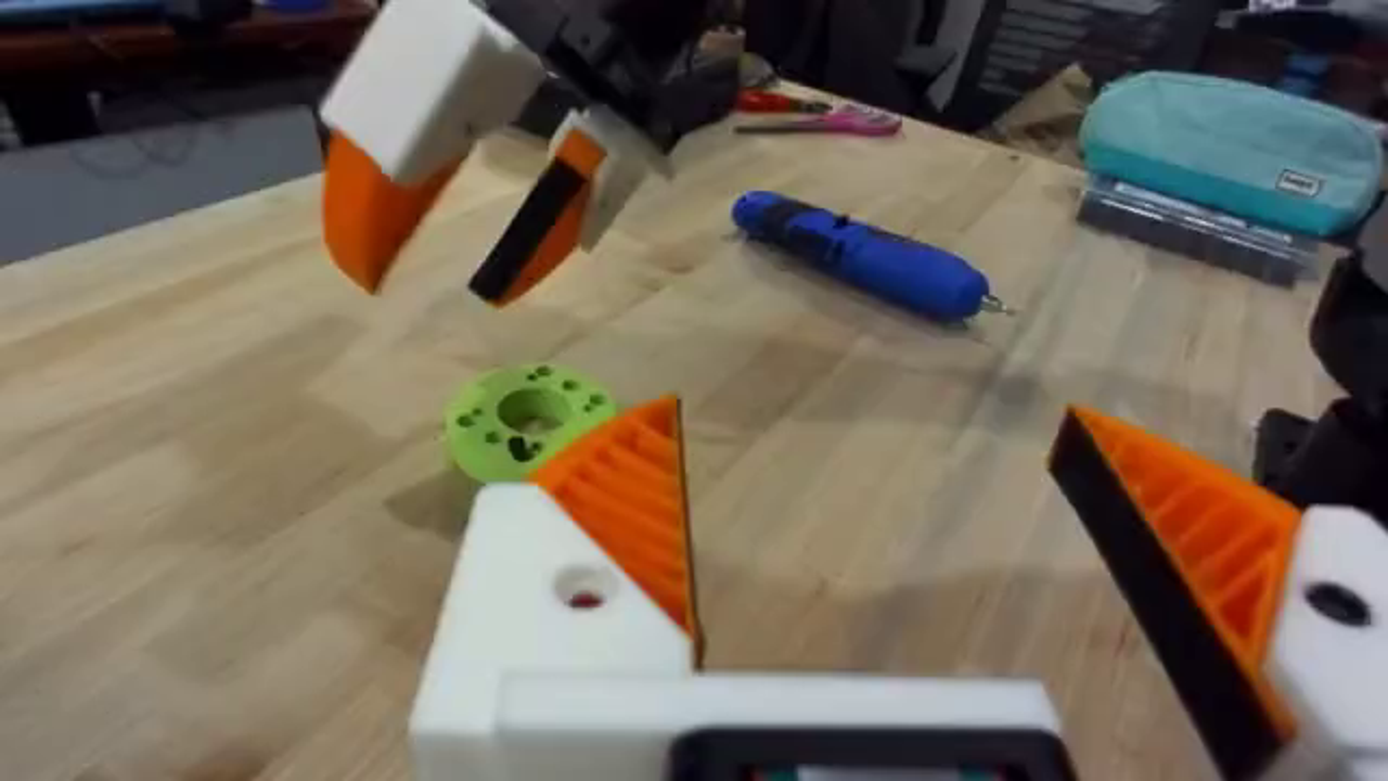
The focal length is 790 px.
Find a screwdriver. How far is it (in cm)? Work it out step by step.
Position in the image: (894, 267)
Opposite edges: (735, 203), (1011, 314)
Apparent span = √((1011 − 735)² + (314 − 203)²) = 297 px
Actual span ≈ 22.7 cm
Distance from the camera = focal length × actual span / apparent span = 790 × 22.7 / 297 = 60.4 cm
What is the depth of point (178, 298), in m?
0.491
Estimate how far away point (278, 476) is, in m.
0.382
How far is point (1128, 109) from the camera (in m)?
0.731
